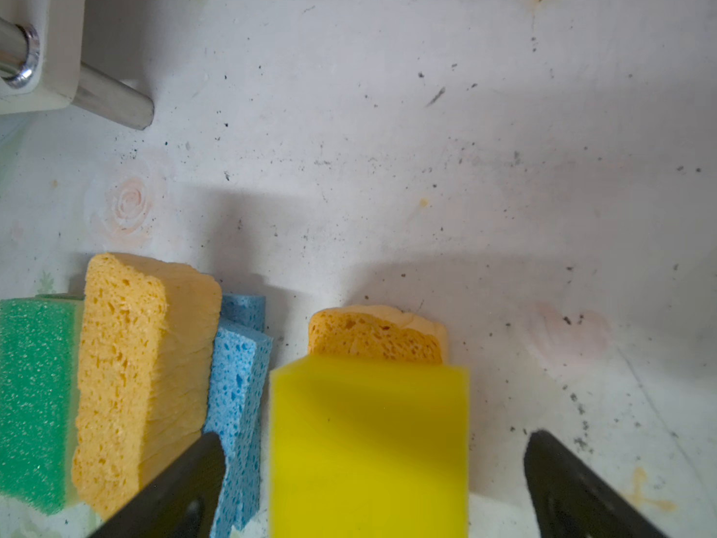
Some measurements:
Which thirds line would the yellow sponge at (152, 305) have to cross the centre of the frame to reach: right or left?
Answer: right
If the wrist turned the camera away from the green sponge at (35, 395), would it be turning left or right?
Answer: right
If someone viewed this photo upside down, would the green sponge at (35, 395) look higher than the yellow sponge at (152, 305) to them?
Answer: yes
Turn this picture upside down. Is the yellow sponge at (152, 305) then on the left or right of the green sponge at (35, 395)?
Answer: left
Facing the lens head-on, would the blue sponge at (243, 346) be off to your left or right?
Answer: right
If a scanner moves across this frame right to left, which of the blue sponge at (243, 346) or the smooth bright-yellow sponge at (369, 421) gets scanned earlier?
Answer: the smooth bright-yellow sponge
